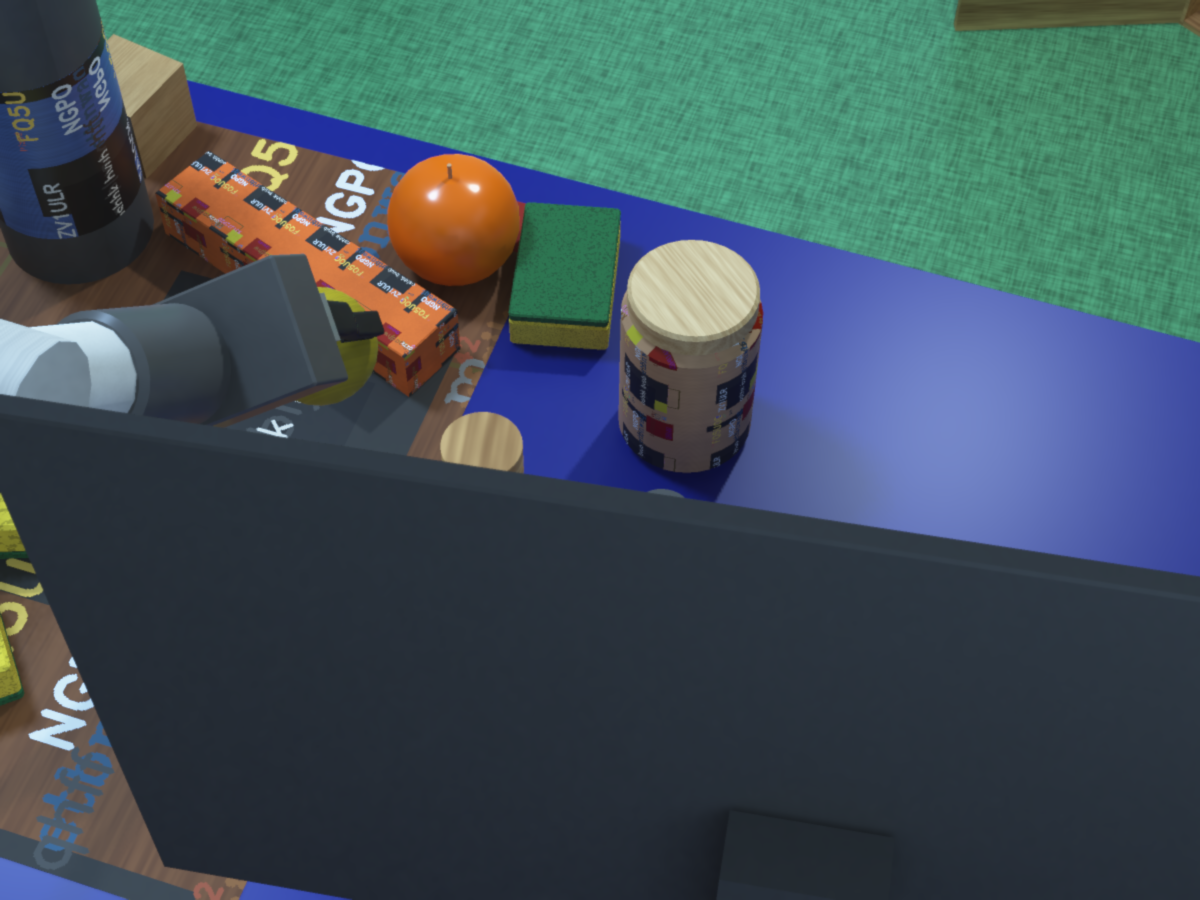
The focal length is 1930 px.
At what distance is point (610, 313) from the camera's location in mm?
1109

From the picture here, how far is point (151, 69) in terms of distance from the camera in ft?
3.840

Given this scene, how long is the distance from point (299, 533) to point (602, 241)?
598 mm

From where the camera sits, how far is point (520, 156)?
2.396 metres

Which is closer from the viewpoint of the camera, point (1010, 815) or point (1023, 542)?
point (1010, 815)

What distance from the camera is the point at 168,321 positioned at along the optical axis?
0.777m

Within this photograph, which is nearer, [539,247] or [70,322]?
[70,322]

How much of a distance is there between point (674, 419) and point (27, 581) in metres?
0.352

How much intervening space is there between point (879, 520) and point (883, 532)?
0.543 m

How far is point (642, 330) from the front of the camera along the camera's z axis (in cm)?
98.1

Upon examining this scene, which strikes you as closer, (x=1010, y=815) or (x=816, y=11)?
(x=1010, y=815)

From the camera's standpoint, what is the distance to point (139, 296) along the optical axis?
1135 millimetres

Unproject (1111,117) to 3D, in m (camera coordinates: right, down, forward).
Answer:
(0.647, -0.420, 2.442)

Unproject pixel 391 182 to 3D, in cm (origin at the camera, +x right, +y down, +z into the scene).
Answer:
(-12.8, -16.5, 118.9)

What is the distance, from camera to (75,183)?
1.077 meters

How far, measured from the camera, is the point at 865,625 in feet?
1.763

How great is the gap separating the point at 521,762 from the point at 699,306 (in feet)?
1.265
